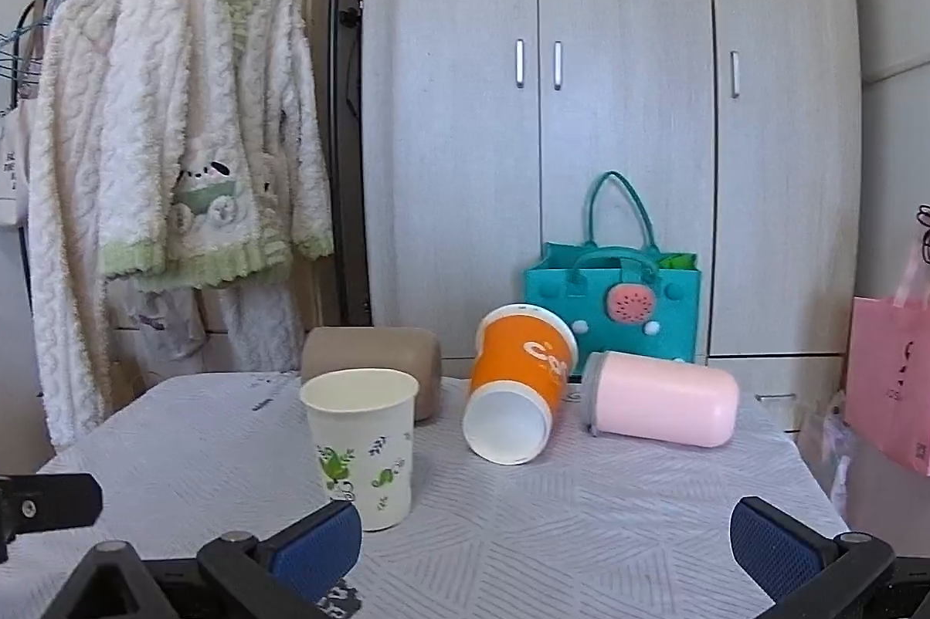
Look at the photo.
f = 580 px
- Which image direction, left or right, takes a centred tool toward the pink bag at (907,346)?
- Right
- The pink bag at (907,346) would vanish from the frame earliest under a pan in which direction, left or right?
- Left
